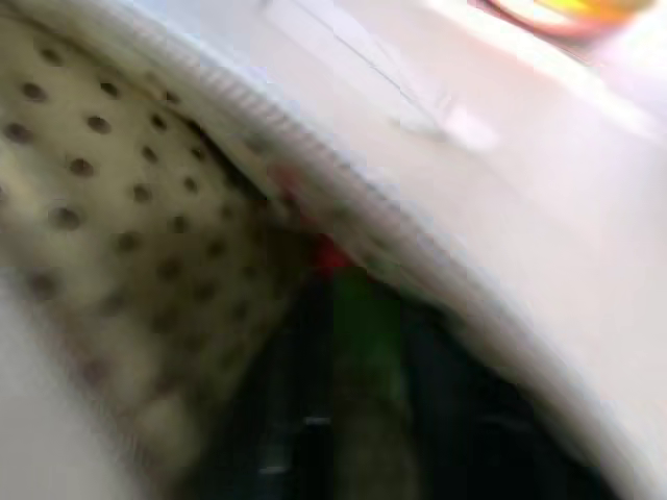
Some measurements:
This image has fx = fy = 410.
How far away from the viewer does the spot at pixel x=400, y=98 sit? I'd say 246 mm.
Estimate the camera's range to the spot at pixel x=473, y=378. I'd say 63 mm.
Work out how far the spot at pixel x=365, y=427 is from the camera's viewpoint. I'd estimate 73 mm.
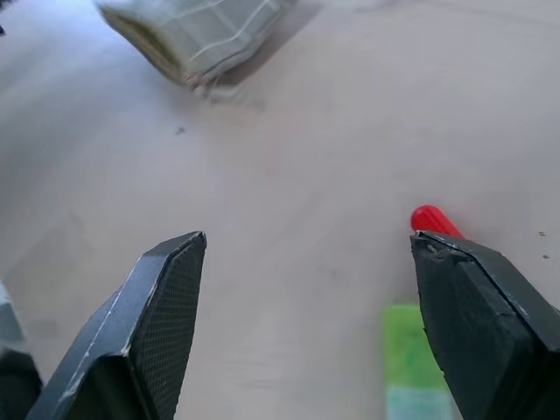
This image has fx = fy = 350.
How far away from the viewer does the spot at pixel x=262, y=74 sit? I'd say 297 mm.
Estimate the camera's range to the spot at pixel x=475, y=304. I'd say 67 mm.
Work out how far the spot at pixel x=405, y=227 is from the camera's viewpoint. I'd estimate 187 mm.
